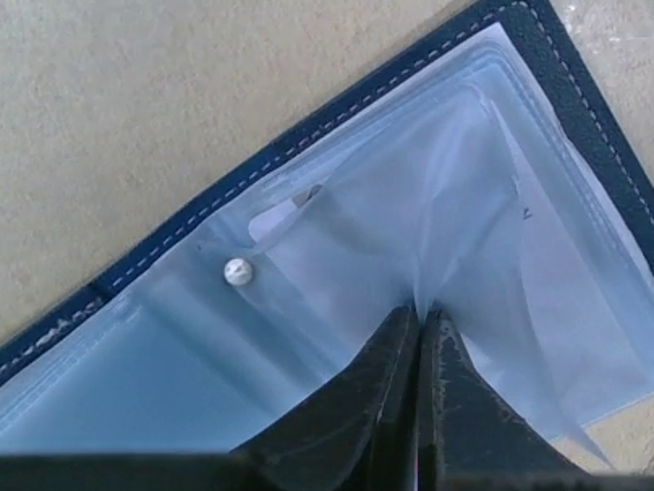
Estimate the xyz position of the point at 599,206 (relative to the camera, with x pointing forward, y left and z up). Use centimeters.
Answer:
(14.4, -5.9, 0.8)

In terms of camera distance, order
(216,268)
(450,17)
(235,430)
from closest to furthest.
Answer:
(450,17), (216,268), (235,430)

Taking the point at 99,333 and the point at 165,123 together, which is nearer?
the point at 165,123

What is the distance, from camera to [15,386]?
0.537ft

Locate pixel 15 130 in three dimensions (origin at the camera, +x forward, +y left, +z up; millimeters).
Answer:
(137, 55, 21)

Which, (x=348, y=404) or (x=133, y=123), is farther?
(x=133, y=123)

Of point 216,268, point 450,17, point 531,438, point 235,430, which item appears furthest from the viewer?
point 235,430

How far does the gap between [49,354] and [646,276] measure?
13.2 centimetres

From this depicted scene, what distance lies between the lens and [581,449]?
181 millimetres

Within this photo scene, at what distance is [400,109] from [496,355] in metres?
0.064

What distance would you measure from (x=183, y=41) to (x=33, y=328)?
6.9 cm

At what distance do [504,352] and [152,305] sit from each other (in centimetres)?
7.8

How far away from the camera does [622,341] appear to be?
0.162 m

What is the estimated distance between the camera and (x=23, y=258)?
5.90 inches

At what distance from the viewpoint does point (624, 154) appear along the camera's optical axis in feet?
0.454

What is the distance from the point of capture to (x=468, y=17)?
124mm

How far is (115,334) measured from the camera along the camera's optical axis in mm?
157

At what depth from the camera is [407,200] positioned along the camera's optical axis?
0.463ft

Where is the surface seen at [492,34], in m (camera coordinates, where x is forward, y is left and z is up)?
(0.126, -0.031, 0.040)

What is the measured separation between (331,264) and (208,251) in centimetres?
2.5

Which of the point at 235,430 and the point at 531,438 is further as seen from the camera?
the point at 235,430

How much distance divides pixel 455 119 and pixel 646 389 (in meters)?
0.093

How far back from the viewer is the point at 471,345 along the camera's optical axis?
158 millimetres
